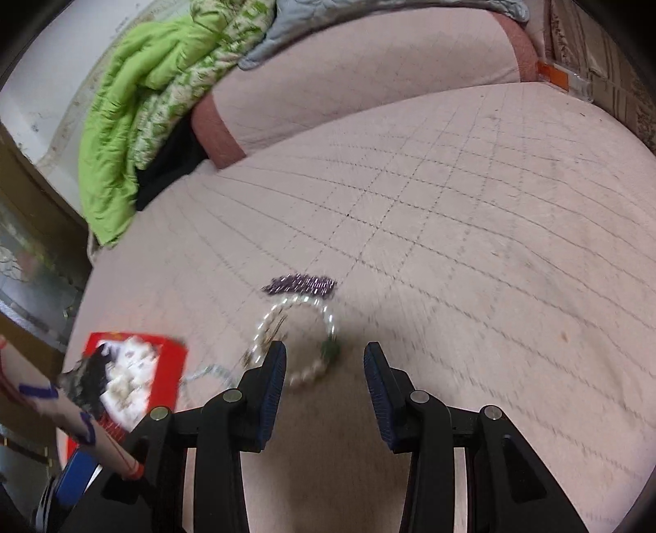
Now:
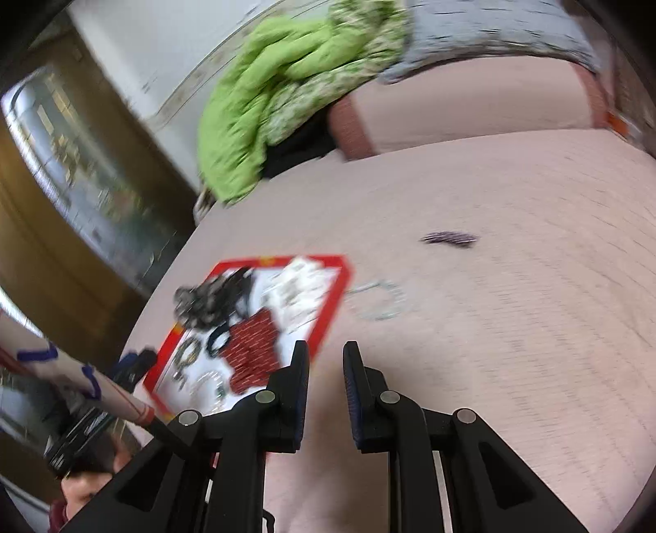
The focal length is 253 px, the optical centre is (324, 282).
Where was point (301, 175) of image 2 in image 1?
[168, 201]
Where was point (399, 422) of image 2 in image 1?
on the gripper
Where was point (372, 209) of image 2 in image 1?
[218, 243]
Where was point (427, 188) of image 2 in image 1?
[284, 198]
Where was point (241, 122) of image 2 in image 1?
[107, 152]
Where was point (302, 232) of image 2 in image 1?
[154, 285]
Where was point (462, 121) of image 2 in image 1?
[346, 95]
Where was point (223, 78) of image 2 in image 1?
[93, 104]
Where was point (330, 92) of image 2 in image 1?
[187, 96]
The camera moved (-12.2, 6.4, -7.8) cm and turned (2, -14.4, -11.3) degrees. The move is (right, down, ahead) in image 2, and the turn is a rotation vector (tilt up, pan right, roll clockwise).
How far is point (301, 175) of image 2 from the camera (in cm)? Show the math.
In image 1: (168, 201)
Lens distortion: too large to triangulate
Estimated depth: about 62.9 cm
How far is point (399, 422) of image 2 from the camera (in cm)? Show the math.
In image 1: it moves with the camera, so can't triangulate
Estimated depth: about 6.4 cm
